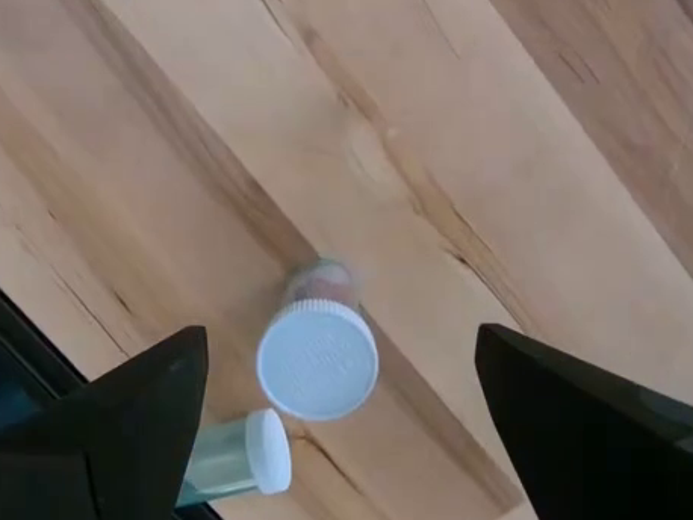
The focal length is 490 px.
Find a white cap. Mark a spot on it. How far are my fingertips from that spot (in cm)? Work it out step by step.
Where the fingertips would meet: at (350, 343), depth ≈ 10.9 cm
White cap: at (316, 365), depth ≈ 10.6 cm
Ahead = object depth - fingertip depth = 10.6 - 10.9 = -0.3 cm
Right of the fingertips ≈ -0.8 cm
Down from the fingertips ≈ 0.4 cm
Straight-line distance = √(ahead² + right² + down²) = √((-0.3)² + (-0.8)² + 0.4²) = 0.9 cm
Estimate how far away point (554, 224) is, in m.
0.154
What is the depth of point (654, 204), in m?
0.151
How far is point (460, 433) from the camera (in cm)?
17.1
